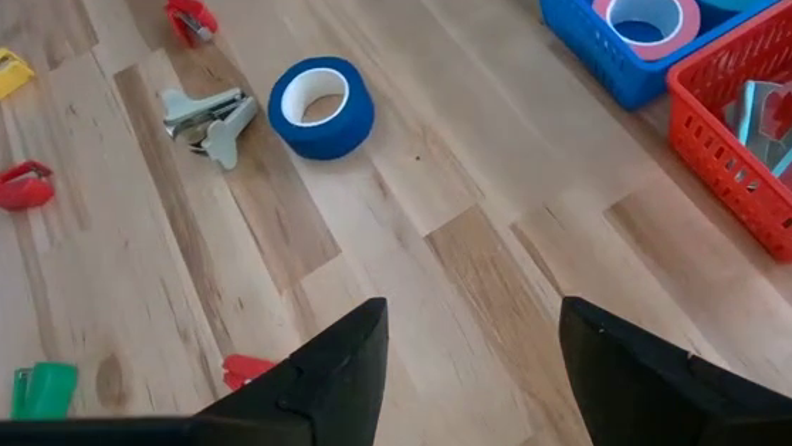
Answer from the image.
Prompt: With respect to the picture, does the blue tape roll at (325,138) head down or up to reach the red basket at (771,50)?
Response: up

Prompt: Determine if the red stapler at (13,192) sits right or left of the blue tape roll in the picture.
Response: left

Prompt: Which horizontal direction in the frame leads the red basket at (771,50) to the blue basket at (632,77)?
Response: left

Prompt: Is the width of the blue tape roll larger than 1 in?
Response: yes

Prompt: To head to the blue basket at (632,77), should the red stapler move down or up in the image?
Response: up

